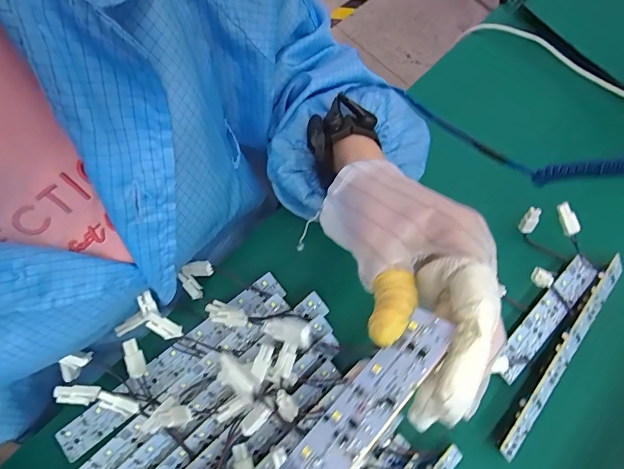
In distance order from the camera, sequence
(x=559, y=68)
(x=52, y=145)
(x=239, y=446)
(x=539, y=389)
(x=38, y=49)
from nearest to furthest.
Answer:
(x=38, y=49), (x=52, y=145), (x=239, y=446), (x=539, y=389), (x=559, y=68)

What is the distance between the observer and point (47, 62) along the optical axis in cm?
14.9

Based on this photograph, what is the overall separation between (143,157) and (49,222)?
0.06 m

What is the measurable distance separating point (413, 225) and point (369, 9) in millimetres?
1651

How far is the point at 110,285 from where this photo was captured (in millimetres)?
223

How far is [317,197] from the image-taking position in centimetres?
30.0

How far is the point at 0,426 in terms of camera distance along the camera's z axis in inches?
11.66

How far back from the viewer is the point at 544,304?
0.33 metres

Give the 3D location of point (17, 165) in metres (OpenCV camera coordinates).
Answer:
(-0.133, -0.032, 0.179)

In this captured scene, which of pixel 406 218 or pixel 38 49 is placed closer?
pixel 38 49

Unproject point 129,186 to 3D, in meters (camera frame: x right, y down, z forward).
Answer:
(-0.088, -0.023, 0.191)

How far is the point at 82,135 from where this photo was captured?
16.8cm

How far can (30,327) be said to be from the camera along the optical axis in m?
0.21

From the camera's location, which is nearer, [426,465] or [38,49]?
[38,49]

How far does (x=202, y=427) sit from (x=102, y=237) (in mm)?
160

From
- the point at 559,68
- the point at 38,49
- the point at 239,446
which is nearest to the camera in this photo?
the point at 38,49

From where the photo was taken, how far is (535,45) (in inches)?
16.79

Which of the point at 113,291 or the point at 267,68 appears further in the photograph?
the point at 267,68

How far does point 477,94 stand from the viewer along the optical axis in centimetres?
52.1

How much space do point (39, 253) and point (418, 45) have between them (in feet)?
5.11

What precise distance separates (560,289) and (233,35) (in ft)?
1.07

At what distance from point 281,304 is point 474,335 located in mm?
198

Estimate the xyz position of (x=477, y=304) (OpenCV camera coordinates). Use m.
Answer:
(0.064, 0.027, 0.151)
